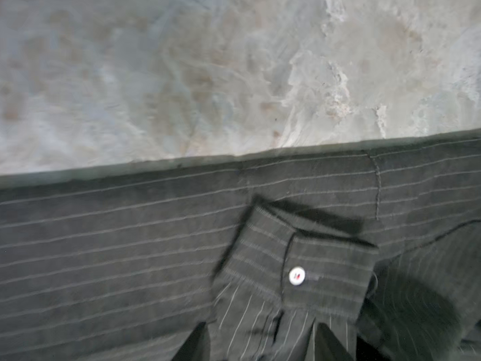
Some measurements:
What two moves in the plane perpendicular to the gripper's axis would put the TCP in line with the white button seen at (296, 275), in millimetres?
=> It's 28 mm right and 35 mm down in the gripper's frame.
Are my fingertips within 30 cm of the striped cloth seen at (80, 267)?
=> yes
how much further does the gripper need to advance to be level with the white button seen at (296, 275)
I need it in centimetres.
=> 6.9 cm ahead.
